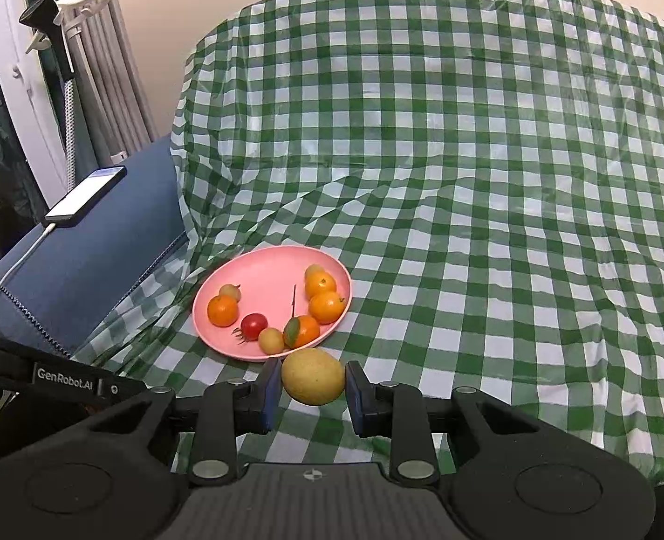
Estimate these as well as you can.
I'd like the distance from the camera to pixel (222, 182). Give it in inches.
approximately 24.9in

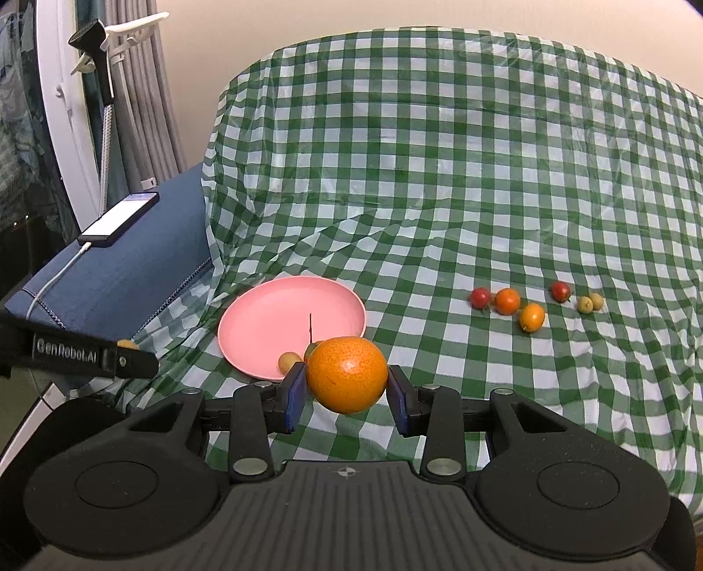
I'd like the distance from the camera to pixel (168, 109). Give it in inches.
approximately 35.7in

